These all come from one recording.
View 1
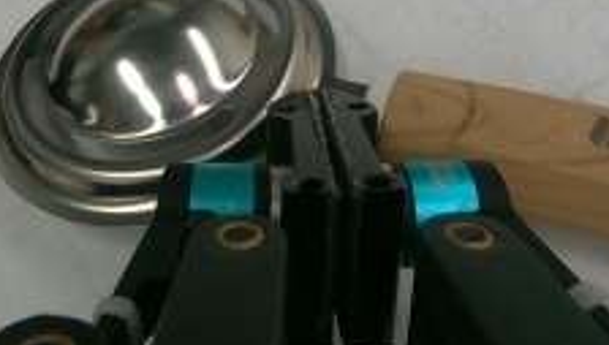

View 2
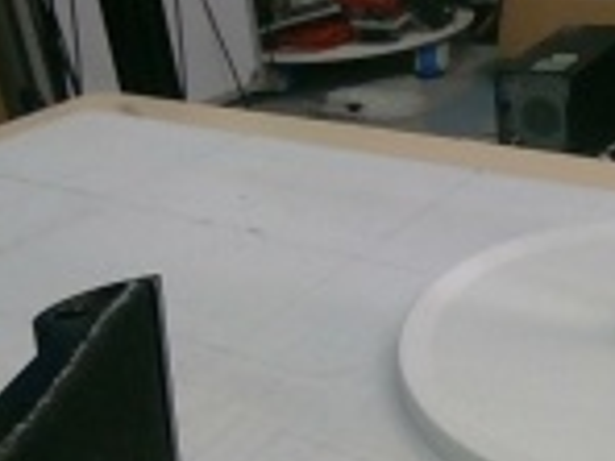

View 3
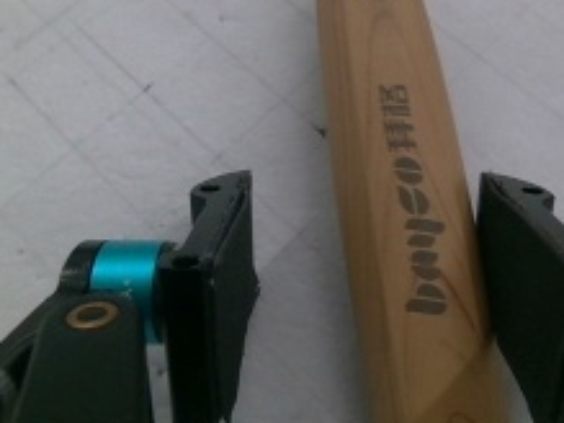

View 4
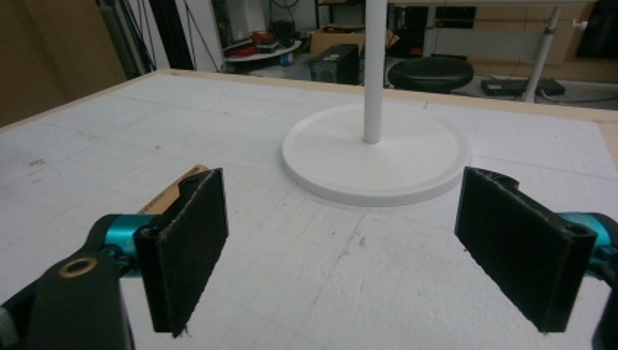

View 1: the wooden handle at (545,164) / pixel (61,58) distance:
10 centimeters.
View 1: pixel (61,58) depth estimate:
12 centimeters.
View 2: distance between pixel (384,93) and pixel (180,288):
267 centimeters.
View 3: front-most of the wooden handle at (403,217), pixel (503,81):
The wooden handle at (403,217).
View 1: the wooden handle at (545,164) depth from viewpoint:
10 centimeters.
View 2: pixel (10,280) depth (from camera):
51 centimeters.
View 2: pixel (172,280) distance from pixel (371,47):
271 centimeters.
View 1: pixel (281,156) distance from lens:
10 centimeters.
